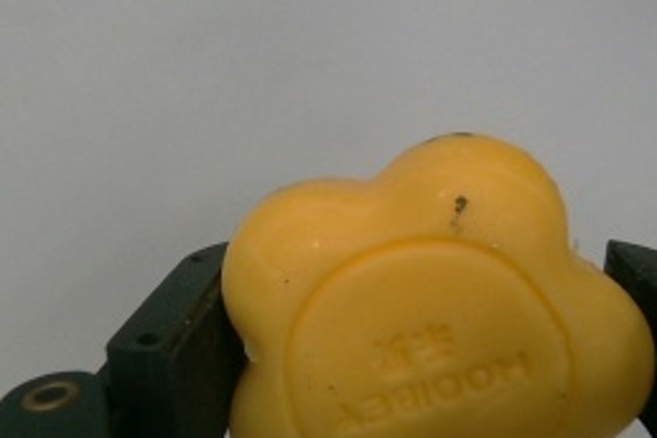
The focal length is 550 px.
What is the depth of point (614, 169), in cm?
17.2
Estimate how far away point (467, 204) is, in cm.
6.9
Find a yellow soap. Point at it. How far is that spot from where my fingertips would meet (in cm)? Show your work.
Where the fingertips would meet: at (417, 278), depth ≈ 11.2 cm
Yellow soap: at (452, 352), depth ≈ 6.9 cm
Forward = object depth - fingertip depth = 6.9 - 11.2 = -4.3 cm
Right of the fingertips ≈ 0.0 cm
Down from the fingertips ≈ 0.7 cm
Straight-line distance = √(forward² + right² + down²) = √((-4.3)² + 0.0² + 0.7²) = 4.4 cm
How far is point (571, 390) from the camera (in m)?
0.07
